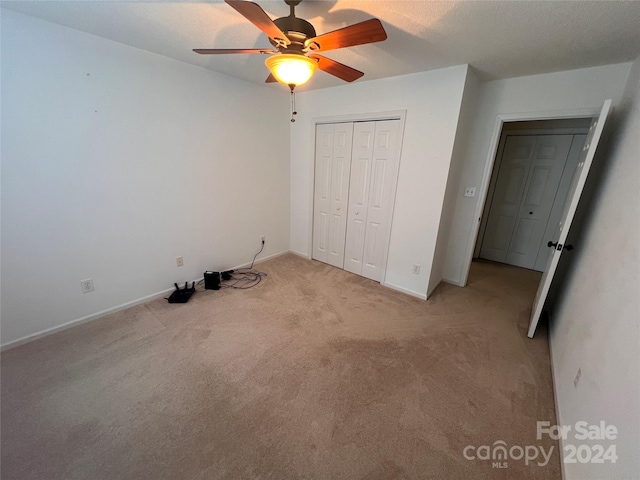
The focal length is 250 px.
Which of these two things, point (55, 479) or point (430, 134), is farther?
point (430, 134)

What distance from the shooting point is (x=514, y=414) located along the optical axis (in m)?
1.56

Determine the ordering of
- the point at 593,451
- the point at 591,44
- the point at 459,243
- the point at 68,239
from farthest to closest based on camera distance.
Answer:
1. the point at 459,243
2. the point at 68,239
3. the point at 591,44
4. the point at 593,451

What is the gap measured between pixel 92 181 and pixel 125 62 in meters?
1.05

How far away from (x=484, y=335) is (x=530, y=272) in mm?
2250

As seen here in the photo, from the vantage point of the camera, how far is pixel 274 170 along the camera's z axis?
3.52m

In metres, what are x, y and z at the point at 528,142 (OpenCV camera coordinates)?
(3.03, -1.42, 3.60)

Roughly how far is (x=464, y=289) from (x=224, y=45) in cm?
354

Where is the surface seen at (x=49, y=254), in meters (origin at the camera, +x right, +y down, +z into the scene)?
(-2.19, 0.12, 2.00)

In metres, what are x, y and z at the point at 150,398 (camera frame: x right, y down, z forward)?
(-1.09, 1.02, 1.60)

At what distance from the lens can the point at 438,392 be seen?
1700mm

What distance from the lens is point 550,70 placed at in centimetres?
222

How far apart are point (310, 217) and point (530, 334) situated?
9.20 ft

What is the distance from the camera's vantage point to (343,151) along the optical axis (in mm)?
3191

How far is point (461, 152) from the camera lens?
269 centimetres

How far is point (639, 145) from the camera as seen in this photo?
1.45m

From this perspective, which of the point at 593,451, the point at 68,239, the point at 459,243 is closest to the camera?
the point at 593,451

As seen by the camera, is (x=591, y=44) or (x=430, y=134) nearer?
(x=591, y=44)

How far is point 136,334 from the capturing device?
214 centimetres

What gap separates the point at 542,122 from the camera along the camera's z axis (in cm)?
343

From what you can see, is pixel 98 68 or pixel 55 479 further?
pixel 98 68

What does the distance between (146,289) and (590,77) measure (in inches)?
181

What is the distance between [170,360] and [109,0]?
2.40 meters
